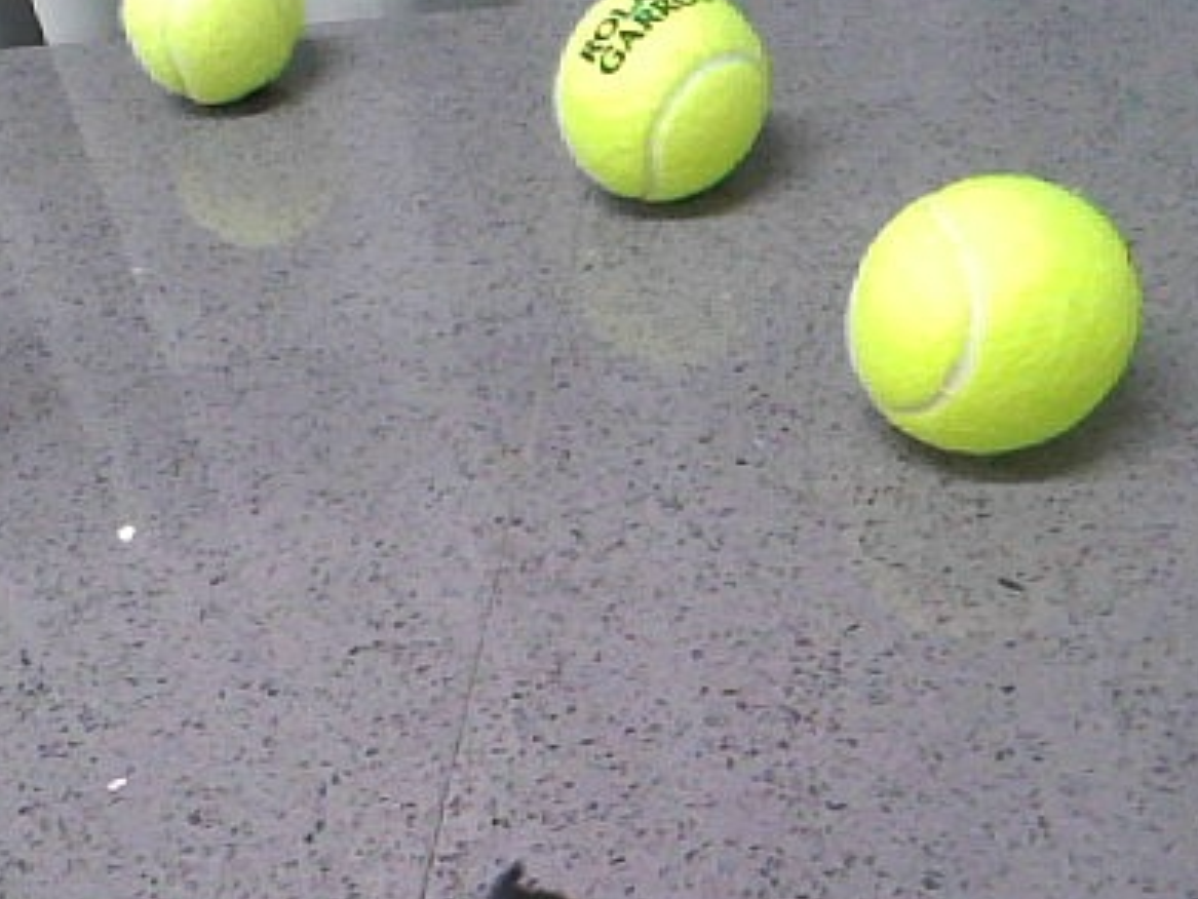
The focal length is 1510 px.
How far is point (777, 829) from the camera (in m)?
0.315
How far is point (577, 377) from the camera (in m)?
0.441
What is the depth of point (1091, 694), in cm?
32.8
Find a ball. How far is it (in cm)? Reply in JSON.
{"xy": [993, 306], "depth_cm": 34.9}
